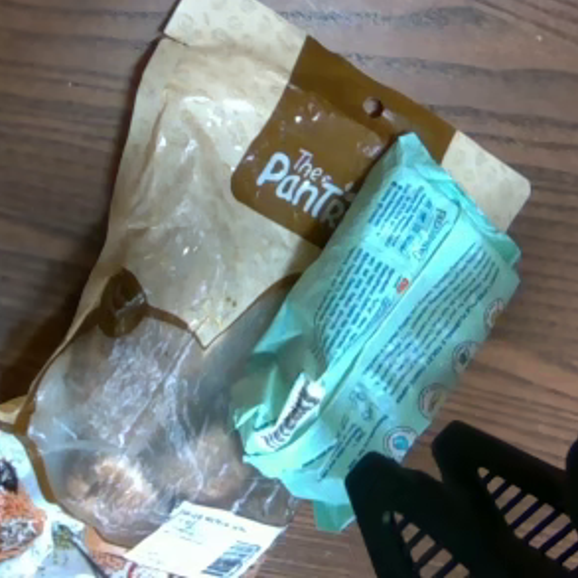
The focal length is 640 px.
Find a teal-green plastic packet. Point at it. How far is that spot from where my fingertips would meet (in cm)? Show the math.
Where the fingertips would meet: pixel (219, 451), depth ≈ 9.5 cm
Teal-green plastic packet: pixel (365, 350), depth ≈ 21.4 cm
Ahead = object depth - fingertip depth = 21.4 - 9.5 = 11.9 cm
Right of the fingertips ≈ 4.8 cm
Down from the fingertips ≈ 0.8 cm
Total distance = √(ahead² + right² + down²) = √(11.9² + 4.8² + 0.8²) = 12.9 cm
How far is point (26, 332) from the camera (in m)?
0.238
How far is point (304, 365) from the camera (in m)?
0.208
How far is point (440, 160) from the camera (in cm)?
24.2
